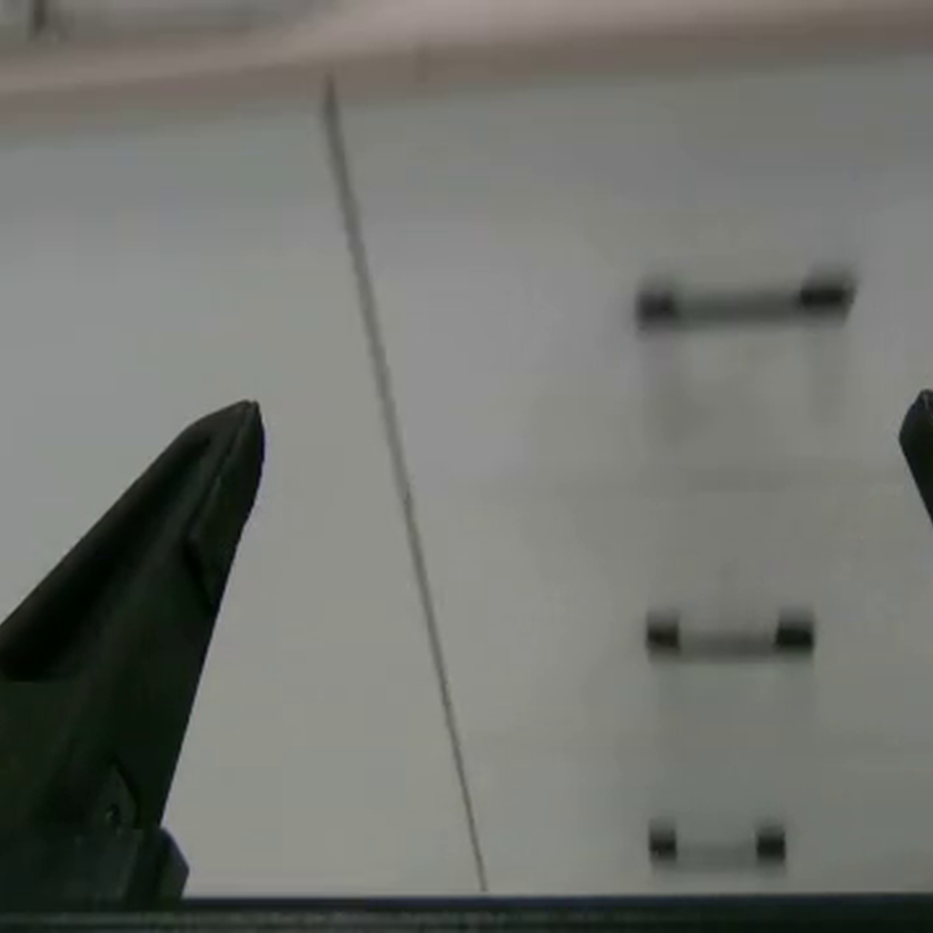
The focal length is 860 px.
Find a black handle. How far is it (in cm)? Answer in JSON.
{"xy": [672, 644], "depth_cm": 51.1}
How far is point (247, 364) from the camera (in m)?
0.419
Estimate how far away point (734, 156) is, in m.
0.360
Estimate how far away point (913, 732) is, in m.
0.550
